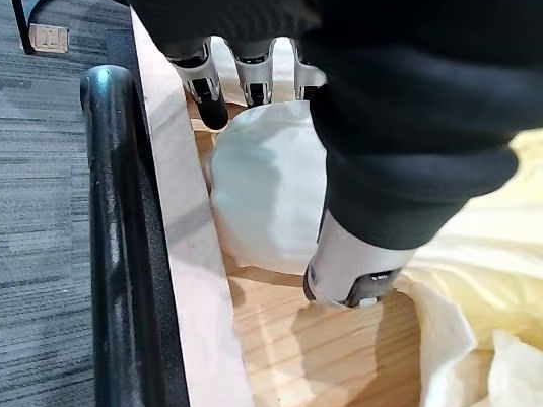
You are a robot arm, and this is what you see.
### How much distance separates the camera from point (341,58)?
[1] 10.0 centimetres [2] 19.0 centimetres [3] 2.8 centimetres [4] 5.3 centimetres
4

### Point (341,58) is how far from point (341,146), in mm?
16 millimetres.

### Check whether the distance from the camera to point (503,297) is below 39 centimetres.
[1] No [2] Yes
2

